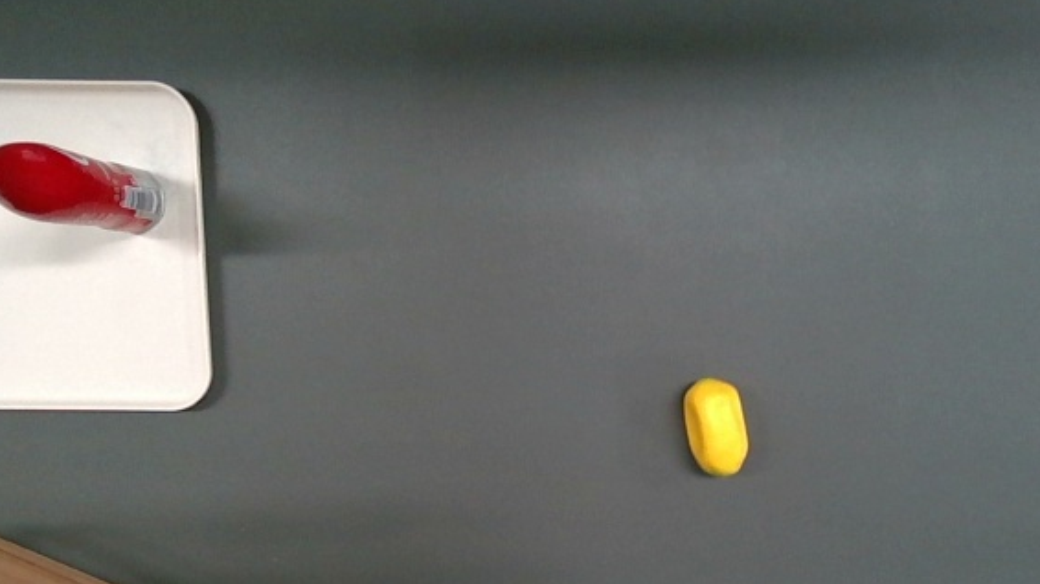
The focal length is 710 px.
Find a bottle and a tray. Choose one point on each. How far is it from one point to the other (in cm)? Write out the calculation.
Bottle: at (43, 182), depth ≈ 44.6 cm
Tray: at (79, 316), depth ≈ 58.5 cm
Offset in the image plane ≈ 10.1 cm
Depth offset = 58.5 − 44.6 = 13.9 cm
Distance = √(offset in the image plane² + depth offset²) = √(10.1² + 13.9²) = 17.2 cm
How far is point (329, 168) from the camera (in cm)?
57.3
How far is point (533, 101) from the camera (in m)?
0.57
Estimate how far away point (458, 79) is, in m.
0.57
